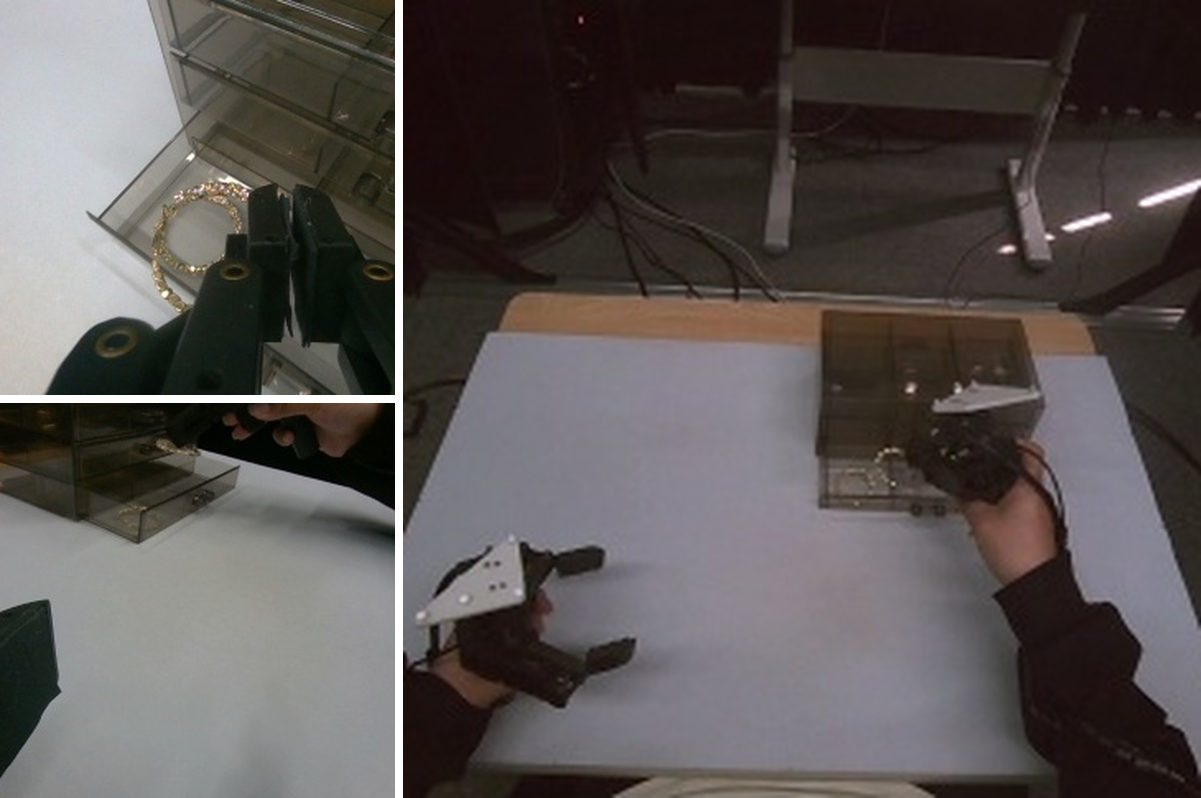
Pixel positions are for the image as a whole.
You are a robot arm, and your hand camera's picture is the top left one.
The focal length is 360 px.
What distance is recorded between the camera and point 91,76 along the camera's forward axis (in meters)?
0.27

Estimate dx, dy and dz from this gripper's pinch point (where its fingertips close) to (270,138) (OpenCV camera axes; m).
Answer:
(0.008, -0.032, 0.046)

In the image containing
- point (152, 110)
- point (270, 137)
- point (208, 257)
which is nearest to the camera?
point (270, 137)

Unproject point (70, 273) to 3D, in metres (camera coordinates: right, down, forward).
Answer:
(-0.064, 0.039, 0.192)

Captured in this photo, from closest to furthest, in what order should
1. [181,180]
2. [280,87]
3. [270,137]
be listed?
[280,87] → [270,137] → [181,180]

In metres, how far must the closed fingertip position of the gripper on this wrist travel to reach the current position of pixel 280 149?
0.06

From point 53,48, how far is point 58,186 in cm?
13.1

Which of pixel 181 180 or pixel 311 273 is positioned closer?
pixel 311 273

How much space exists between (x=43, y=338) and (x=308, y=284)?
0.487 feet

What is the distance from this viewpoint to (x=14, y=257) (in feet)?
0.67

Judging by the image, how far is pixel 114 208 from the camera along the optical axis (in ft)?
0.68

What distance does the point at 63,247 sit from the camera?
201mm

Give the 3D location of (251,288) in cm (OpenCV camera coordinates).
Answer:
(1.0, 1.6, 6.4)

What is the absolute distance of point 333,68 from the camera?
10.6 cm

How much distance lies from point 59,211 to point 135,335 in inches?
6.54

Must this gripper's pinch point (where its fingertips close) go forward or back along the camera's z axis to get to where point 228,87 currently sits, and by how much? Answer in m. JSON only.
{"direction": "forward", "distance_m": 0.041}

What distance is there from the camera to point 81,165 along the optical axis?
22.7 cm

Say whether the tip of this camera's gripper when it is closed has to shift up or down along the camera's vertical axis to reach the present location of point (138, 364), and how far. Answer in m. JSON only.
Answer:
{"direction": "down", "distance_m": 0.018}

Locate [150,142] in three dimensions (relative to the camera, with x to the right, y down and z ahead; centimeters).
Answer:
(-2.8, -3.4, 22.8)

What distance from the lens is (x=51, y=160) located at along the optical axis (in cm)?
23.3

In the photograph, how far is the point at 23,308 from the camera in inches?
7.38

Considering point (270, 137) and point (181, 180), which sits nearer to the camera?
point (270, 137)

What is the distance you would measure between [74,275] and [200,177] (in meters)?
0.08

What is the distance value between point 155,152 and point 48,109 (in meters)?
0.09

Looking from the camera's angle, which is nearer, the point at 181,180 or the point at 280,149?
the point at 280,149

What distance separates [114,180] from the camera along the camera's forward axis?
0.714 feet

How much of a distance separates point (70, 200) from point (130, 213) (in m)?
0.04
